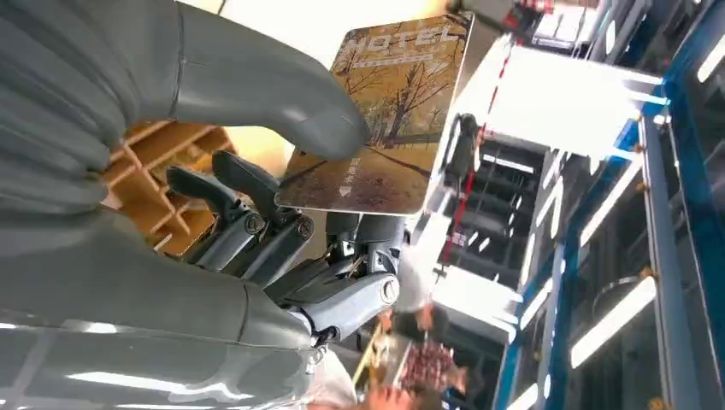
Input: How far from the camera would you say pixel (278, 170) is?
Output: It's roughly 71.1 cm from the lens.
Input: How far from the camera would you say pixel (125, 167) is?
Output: It's roughly 32.1 cm from the lens.
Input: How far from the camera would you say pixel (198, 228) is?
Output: It's roughly 37.5 cm from the lens.
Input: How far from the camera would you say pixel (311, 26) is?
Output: It's roughly 67.5 cm from the lens.
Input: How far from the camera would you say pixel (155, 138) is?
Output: It's roughly 36.4 cm from the lens.
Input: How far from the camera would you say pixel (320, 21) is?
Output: It's roughly 69.3 cm from the lens.
